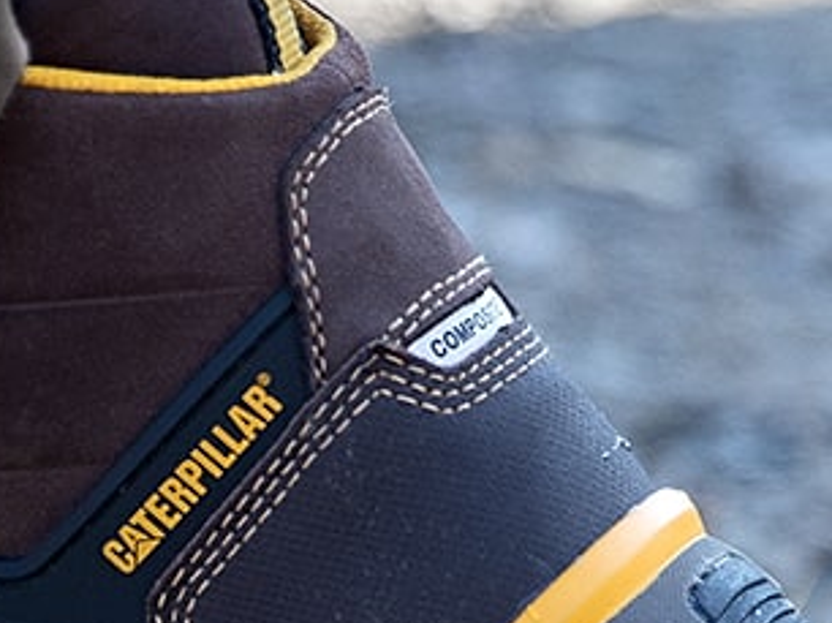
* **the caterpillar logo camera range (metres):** 0.773
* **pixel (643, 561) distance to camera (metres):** 0.772
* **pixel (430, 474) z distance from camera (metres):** 0.771
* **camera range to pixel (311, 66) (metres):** 0.778
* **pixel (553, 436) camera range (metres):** 0.780
